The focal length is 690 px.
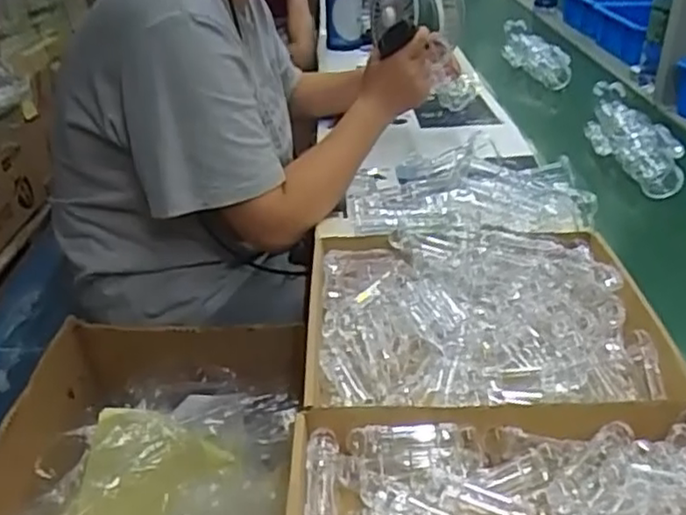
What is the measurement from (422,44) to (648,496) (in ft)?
2.152

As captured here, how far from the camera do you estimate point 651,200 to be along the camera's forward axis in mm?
1006

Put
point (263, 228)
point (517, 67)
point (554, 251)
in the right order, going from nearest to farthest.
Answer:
point (554, 251) < point (263, 228) < point (517, 67)

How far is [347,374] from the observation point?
575 mm

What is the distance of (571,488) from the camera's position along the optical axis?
461mm

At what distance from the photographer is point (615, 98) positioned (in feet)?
3.868

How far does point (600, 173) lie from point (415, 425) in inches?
27.48

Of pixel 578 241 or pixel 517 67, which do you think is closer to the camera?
pixel 578 241

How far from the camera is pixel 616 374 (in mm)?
575

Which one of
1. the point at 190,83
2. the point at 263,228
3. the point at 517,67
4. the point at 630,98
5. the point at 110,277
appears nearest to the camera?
the point at 190,83

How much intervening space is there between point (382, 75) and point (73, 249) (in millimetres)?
496

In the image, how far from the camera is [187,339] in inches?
34.17

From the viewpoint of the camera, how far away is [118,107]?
81.9cm

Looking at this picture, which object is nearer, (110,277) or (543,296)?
(543,296)

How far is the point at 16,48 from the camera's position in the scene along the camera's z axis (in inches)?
89.36

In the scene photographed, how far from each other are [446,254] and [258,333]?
285 mm

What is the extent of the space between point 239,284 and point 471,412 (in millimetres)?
515

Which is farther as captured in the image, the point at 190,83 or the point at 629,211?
the point at 629,211

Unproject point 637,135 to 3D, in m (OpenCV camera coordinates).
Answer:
(0.440, -0.182, 1.014)

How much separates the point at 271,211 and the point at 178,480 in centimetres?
32.2

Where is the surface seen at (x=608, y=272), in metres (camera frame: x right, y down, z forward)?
(0.255, 0.014, 0.654)

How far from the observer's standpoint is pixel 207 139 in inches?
31.55

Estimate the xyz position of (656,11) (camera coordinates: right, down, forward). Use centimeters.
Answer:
(60.9, -47.6, 131.5)
